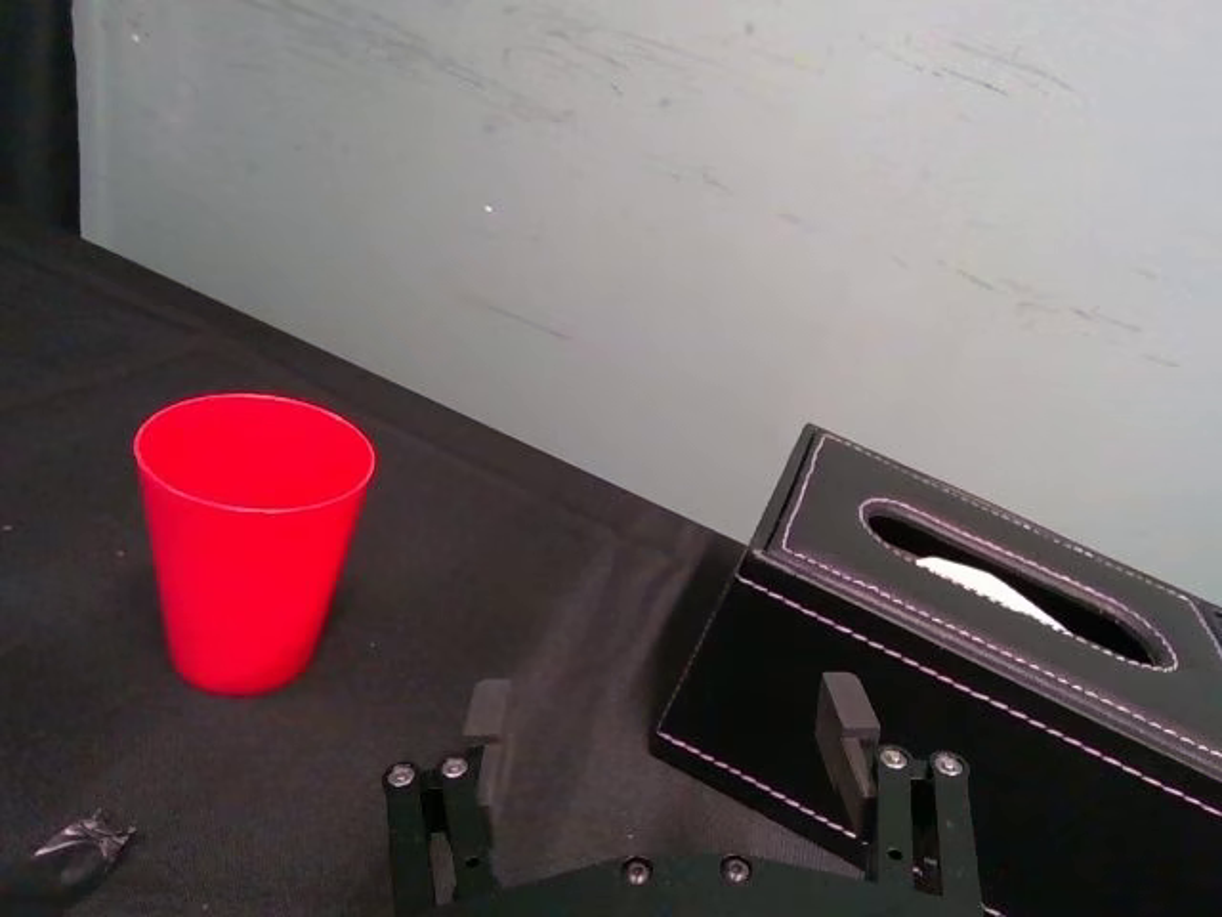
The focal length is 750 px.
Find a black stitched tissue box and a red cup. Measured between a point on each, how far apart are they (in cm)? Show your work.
Black stitched tissue box: pixel (957, 679), depth ≈ 21.7 cm
Red cup: pixel (252, 541), depth ≈ 20.1 cm
Gap across the image ≈ 20.1 cm
Depth gap = 21.7 − 20.1 = 1.6 cm
Distance = √(gap across the image² + depth gap²) = √(20.1² + 1.6²) = 20.2 cm
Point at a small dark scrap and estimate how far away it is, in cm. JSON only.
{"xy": [77, 839], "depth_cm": 18.9}
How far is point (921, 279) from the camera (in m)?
0.60
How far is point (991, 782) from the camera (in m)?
0.23
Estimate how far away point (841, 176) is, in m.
0.59
